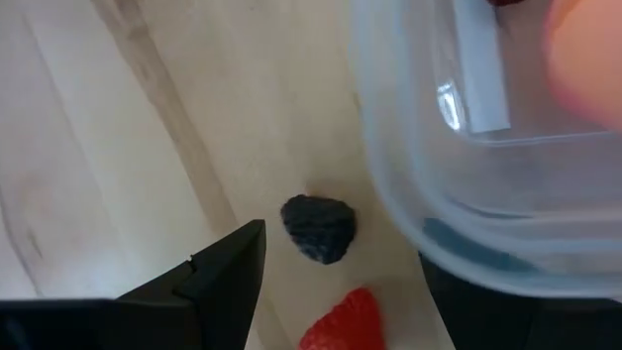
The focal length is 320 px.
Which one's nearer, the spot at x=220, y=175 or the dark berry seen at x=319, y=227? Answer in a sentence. When the spot at x=220, y=175 and the dark berry seen at x=319, y=227 are compared by distance to the camera, the closer is the dark berry seen at x=319, y=227.
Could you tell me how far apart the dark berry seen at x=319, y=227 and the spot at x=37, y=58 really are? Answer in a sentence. The Euclidean distance from the dark berry seen at x=319, y=227 to the spot at x=37, y=58 measures 17 cm.
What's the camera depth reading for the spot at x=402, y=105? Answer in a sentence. In camera coordinates, the spot at x=402, y=105 has a depth of 12 cm.
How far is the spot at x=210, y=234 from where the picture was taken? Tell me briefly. The depth of the spot at x=210, y=234 is 14 cm.
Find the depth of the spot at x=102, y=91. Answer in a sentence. The estimated depth of the spot at x=102, y=91 from the camera is 15 cm.
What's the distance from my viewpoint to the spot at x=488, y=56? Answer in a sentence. The photo places the spot at x=488, y=56 at a depth of 11 cm.
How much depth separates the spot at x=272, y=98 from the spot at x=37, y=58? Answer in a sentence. Along the optical axis, the spot at x=37, y=58 is offset behind the spot at x=272, y=98 by 3 cm.
